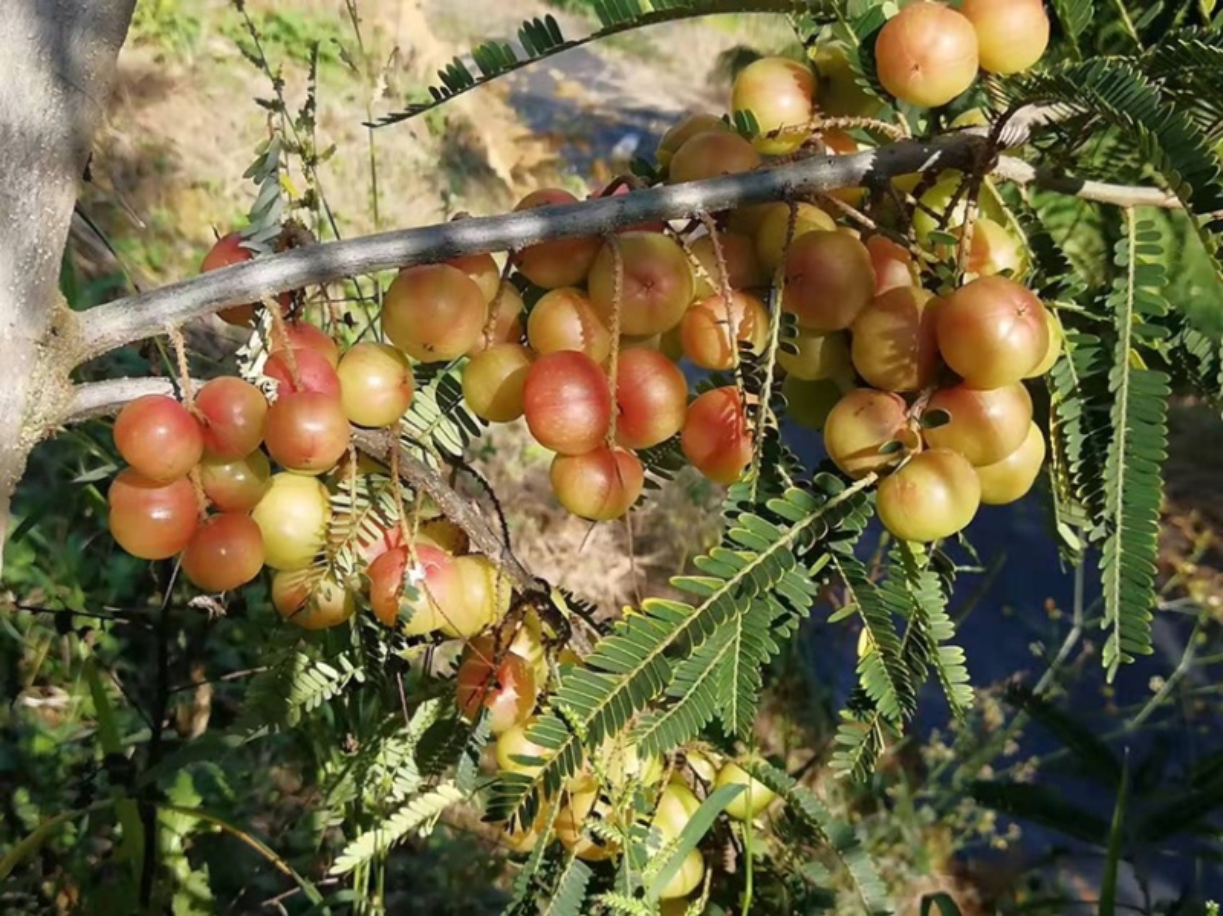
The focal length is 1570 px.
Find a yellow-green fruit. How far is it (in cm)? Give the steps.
Position in the image: (930, 496)
Endpoints: (882, 522), (976, 471)
Size in the image = sqrt((976 - 882)**2 + (522 - 471)**2) = 107 px
Real size ~ 2.6 cm
Depth = focal length * real size / size in the image = 1570 * 2.6 / 107 = 38.1 cm
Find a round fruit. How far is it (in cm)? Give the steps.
Position in the image: (992, 332)
Endpoints: (934, 326), (1047, 337)
Size in the image = sqrt((1047 - 934)**2 + (337 - 326)**2) = 114 px
Real size ~ 2.7 cm
Depth = focal length * real size / size in the image = 1570 * 2.7 / 114 = 37.2 cm
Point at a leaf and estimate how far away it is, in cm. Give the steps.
Position in the image: (396, 828)
Endpoints: (329, 872), (457, 788)
Size in the image = sqrt((457 - 329)**2 + (872 - 788)**2) = 153 px
Real size ~ 4.7 cm
Depth = focal length * real size / size in the image = 1570 * 4.7 / 153 = 48.2 cm
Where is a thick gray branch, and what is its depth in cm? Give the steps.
Position in the image: (497, 237)
Endpoints: (81, 317), (980, 139)
Size in the image = sqrt((980 - 81)**2 + (317 - 139)**2) = 916 px
Real size ~ 22.3 cm
Depth = focal length * real size / size in the image = 1570 * 22.3 / 916 = 38.2 cm
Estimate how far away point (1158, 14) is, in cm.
47.2
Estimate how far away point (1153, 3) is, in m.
0.479
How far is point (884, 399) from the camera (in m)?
0.393
